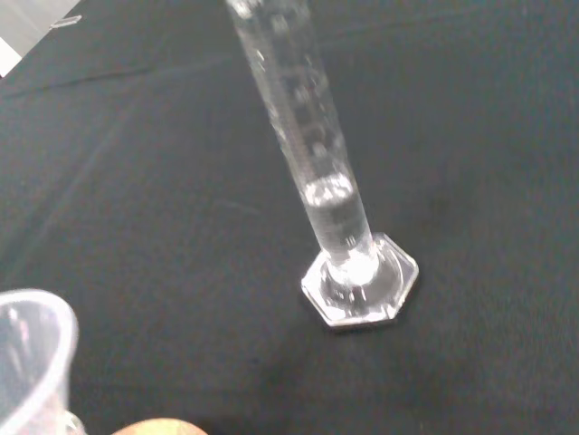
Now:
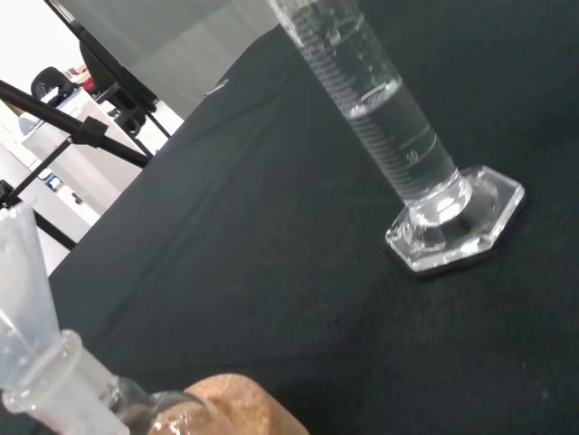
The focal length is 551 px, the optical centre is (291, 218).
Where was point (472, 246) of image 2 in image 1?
[380, 312]
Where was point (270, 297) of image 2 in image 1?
[180, 320]
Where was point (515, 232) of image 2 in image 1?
[411, 305]
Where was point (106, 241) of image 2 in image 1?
out of view
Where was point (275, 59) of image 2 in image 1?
[143, 14]
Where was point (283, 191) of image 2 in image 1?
[178, 197]
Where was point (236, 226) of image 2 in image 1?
[125, 225]
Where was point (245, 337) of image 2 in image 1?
[157, 360]
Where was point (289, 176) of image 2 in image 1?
[184, 180]
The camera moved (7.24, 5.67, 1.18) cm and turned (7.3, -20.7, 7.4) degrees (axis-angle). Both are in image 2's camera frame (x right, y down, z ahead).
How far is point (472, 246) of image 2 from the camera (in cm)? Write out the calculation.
Same point in image 1: (380, 312)
Lens distortion: small
Without the rotation = (380, 312) rotated by (-7.3, 20.7, -7.4) degrees = (634, 377)
Shift in x = 634 - 472 = 162 px
Pixels from centre = 634 - 291 = 343 px
Depth = (focal length * move right - pixels from centre * move ahead) / shift = (551 * 7.24 - 343 * 1.18) / 162 = (3989.24 - 404.74) / 162 = 3584.5 / 162 = 22.1 cm
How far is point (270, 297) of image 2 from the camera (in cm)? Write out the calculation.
Same point in image 1: (180, 320)
Lens distortion: small
Without the rotation = (180, 320) rotated by (-7.3, 20.7, -7.4) degrees = (400, 396)
Shift in x = 400 - 270 = 130 px
Pixels from centre = 400 - 291 = 109 px
Depth = (focal length * move right - pixels from centre * move ahead) / shift = (551 * 7.24 - 109 * 1.18) / 130 = (3989.24 - 128.62) / 130 = 3860.62 / 130 = 29.7 cm
